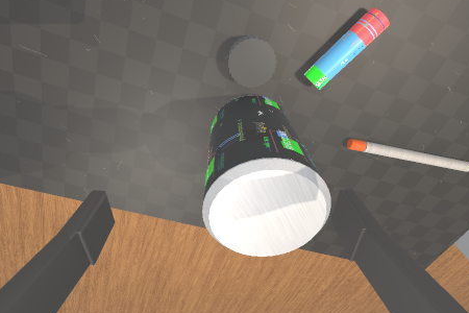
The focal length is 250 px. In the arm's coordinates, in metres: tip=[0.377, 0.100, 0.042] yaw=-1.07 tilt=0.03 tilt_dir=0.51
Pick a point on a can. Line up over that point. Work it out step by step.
Can: pixel (261, 181)
Spot straight below the gripper: (224, 183)
Offset right in the picture ≈ 0.019 m
Offset up in the picture ≈ 0.003 m
Picture right, in the arm's axes = (cos(yaw), sin(yaw)) = (cos(-1.07), sin(-1.07)) = (0.480, -0.877)
Picture up, in the arm's axes = (-sin(yaw), cos(yaw)) = (0.877, 0.480)
Move = offset right × picture right + offset up × picture up = 0.019 × (0.480, -0.877) + 0.003 × (0.877, 0.480) = (0.012, -0.015) m
New position = tip + move = (0.377, 0.100) + (0.012, -0.015) = (0.389, 0.085) m
Length of the move = √(0.012² + (-0.015)²) = 0.019 m
Lined up before the move (within 0.02 m)? 0.019 < 0.02, so yes
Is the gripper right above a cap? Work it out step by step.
Cap: pixel (251, 62)
Spot straight below the gripper: (224, 183)
Offset right in the picture ≈ 0.020 m
Offset up in the picture ≈ 0.044 m
Picture right, in the arm's axes = (cos(yaw), sin(yaw)) = (cos(-1.07), sin(-1.07)) = (0.480, -0.877)
Picture up, in the arm's axes = (-sin(yaw), cos(yaw)) = (0.877, 0.480)
Move = offset right × picture right + offset up × picture up = 0.020 × (0.480, -0.877) + 0.044 × (0.877, 0.480) = (0.048, 0.004) m
New position = tip + move = (0.377, 0.100) + (0.048, 0.004) = (0.425, 0.104) m
Length of the move = √(0.048² + 0.004²) = 0.048 m
Lined up (within 0.02 m)? 0.048 ≥ 0.02, so no
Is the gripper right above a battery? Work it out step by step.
Battery: pixel (347, 47)
Spot straight below the gripper: (224, 183)
Offset right in the picture ≈ 0.092 m
Offset up in the picture ≈ 0.055 m
Picture right, in the arm's axes = (cos(yaw), sin(yaw)) = (cos(-1.07), sin(-1.07)) = (0.480, -0.877)
Picture up, in the arm's axes = (-sin(yaw), cos(yaw)) = (0.877, 0.480)
Move = offset right × picture right + offset up × picture up = 0.092 × (0.480, -0.877) + 0.055 × (0.877, 0.480) = (0.092, -0.054) m
New position = tip + move = (0.377, 0.100) + (0.092, -0.054) = (0.469, 0.046) m
Length of the move = √(0.092² + (-0.054)²) = 0.107 m
Lined up (within 0.02 m)? 0.107 ≥ 0.02, so no
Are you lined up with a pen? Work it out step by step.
Pen: pixel (410, 155)
Spot straight below the gripper: (224, 183)
Offset right in the picture ≈ 0.180 m
Offset up in the picture ≈ -0.045 m (measured in the arm's xy plane; from this camera angle, the point appears above the landing spot)
Picture right, in the arm's axes = (cos(yaw), sin(yaw)) = (cos(-1.07), sin(-1.07)) = (0.480, -0.877)
Picture up, in the arm's axes = (-sin(yaw), cos(yaw)) = (0.877, 0.480)
Move = offset right × picture right + offset up × picture up = 0.180 × (0.480, -0.877) + (-0.045) × (0.877, 0.480) = (0.047, -0.179) m
New position = tip + move = (0.377, 0.100) + (0.047, -0.179) = (0.424, -0.079) m
Length of the move = √(0.047² + (-0.179)²) = 0.185 m
Lined up (within 0.02 m)? 0.185 ≥ 0.02, so no
